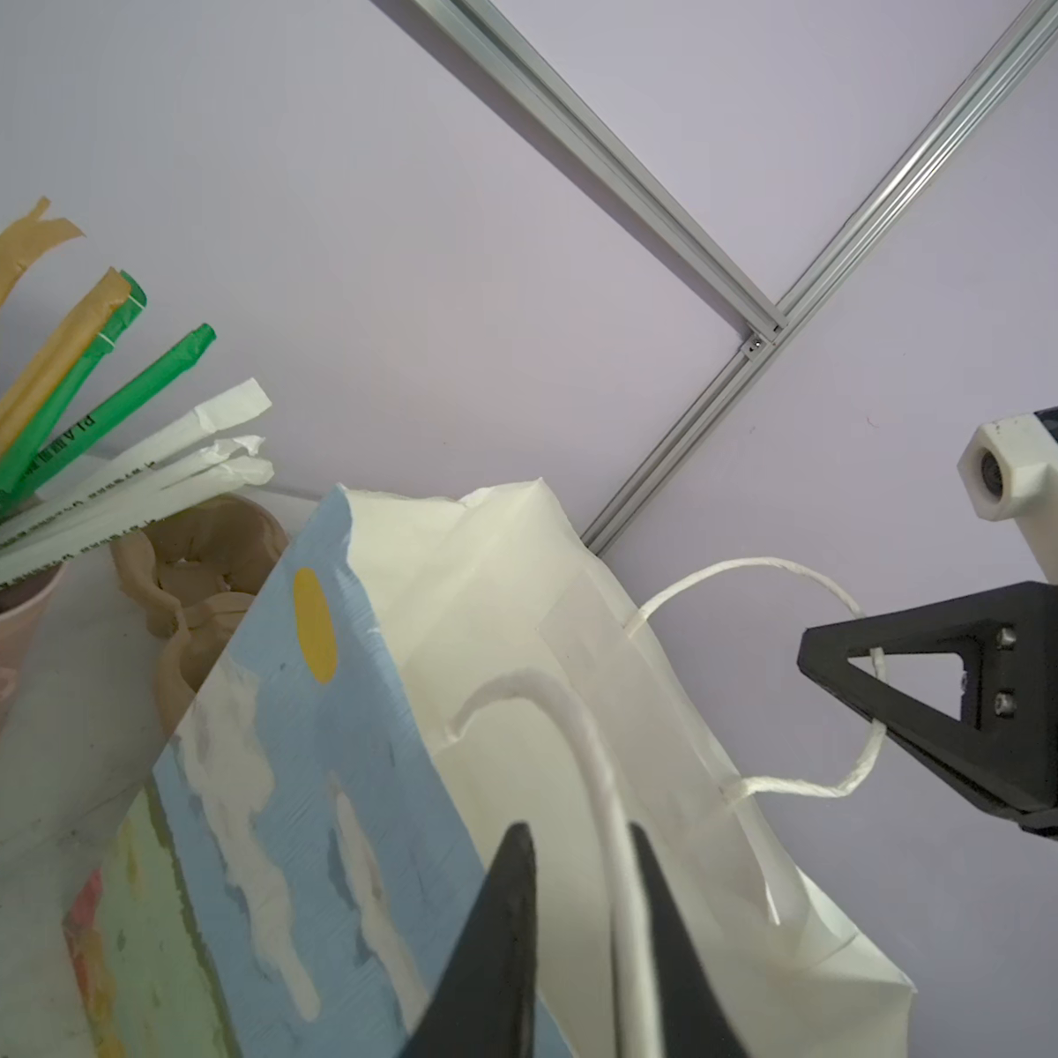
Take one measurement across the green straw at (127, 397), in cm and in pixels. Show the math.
Physical size ~ 10.7 cm
Opposite edges: (16, 488), (212, 330)
Apparent size = sqrt((212 - 16)**2 + (488 - 330)**2) = 252 px
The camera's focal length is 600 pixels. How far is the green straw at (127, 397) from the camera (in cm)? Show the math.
Distance from the camera = focal length * physical size / apparent size = 600 * 10.7 / 252 = 25.5 cm
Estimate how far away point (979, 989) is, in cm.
53.2
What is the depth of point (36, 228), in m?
0.23
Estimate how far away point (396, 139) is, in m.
0.42
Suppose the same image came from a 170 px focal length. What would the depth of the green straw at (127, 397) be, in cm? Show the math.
Distance from the camera = focal length * physical size / apparent size = 170 * 10.7 / 252 = 7.2 cm
